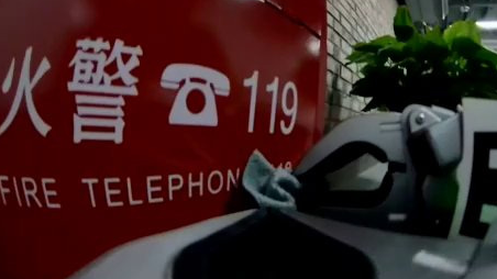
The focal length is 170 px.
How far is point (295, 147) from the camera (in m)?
0.172
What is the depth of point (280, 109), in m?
0.153
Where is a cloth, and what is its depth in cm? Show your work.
Location: (272, 186)
Edge pixels: (245, 169), (295, 203)
Apparent size = sqrt((295 - 245)^2 + (203 - 169)^2) = 60 px
True size ≈ 4.8 cm
Distance = focal length * true size / apparent size = 170 * 4.8 / 60 = 13.6 cm
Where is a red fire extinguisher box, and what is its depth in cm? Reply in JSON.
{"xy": [140, 40], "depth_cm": 7.8}
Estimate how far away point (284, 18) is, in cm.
14.5
